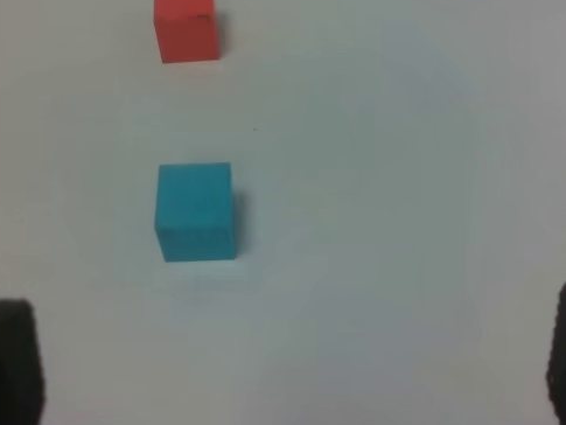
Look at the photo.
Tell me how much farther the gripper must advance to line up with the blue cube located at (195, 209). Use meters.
about 0.228 meters
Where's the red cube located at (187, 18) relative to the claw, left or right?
left
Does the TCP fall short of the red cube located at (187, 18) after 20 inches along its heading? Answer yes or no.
no
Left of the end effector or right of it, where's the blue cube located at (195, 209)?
left
